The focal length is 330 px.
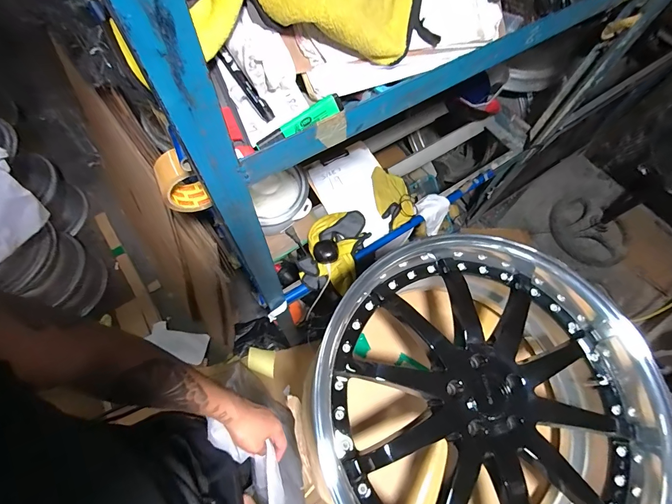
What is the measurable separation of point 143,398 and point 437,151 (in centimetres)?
108.8

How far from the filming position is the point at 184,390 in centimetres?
47.6

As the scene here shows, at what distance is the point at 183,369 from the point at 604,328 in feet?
2.31

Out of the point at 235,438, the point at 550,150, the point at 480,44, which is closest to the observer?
the point at 480,44

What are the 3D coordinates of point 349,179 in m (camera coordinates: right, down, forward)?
(0.044, -0.228, 1.052)

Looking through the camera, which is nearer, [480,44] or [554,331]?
[480,44]

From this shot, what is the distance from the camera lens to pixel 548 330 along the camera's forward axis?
2.322 feet

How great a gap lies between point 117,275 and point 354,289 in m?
1.63

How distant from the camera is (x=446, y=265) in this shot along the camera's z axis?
2.012 ft

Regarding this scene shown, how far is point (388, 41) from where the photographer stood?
398 millimetres

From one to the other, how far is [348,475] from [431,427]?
186mm

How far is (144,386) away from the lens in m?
0.43

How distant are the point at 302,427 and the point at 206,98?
1.994 ft

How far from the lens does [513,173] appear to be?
4.346 feet

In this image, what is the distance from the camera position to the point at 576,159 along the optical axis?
83.22 inches

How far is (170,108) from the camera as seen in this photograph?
269mm

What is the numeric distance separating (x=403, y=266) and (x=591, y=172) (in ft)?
7.18

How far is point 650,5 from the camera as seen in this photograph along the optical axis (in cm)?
75.0

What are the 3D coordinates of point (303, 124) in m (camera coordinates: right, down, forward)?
(-0.038, -0.151, 0.396)

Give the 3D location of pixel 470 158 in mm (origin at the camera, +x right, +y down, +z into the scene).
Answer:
(741, -512, 1833)

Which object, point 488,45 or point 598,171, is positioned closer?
point 488,45

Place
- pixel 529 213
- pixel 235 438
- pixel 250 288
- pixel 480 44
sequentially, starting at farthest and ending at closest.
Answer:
pixel 529 213 → pixel 250 288 → pixel 235 438 → pixel 480 44

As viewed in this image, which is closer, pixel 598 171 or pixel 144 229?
pixel 144 229
